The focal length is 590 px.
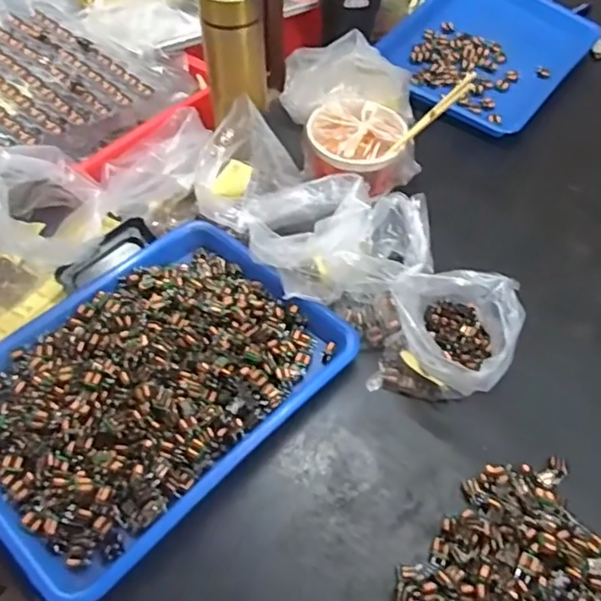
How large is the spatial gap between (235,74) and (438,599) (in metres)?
0.54

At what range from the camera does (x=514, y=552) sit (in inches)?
17.96

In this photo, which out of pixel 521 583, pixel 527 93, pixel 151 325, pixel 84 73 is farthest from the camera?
pixel 527 93

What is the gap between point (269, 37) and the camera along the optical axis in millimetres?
791

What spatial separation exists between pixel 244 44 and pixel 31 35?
11.37 inches

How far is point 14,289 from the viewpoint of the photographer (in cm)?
62.8

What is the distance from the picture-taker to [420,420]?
551 mm

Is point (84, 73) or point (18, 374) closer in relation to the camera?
point (18, 374)

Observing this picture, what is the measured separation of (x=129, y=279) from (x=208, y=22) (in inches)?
10.62

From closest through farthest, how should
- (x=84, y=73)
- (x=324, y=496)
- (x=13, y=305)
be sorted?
(x=324, y=496), (x=13, y=305), (x=84, y=73)

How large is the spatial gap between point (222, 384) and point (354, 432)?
128 millimetres

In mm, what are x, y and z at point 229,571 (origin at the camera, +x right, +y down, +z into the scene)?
(-56, 214, 473)

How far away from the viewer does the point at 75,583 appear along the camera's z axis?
462 millimetres

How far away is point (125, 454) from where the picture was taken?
0.50m

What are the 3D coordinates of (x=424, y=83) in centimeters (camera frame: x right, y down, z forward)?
(17.8, -31.0, 84.4)

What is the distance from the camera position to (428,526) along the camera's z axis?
488 mm

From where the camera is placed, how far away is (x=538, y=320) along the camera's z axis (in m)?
0.61

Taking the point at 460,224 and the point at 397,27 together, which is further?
the point at 397,27

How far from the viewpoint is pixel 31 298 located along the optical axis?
0.62 m

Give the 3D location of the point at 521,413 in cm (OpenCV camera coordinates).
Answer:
(21.1, 10.8, 55.8)

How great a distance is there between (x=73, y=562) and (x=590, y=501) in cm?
42.9

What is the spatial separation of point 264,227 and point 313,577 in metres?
0.33

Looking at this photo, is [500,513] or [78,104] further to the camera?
[78,104]
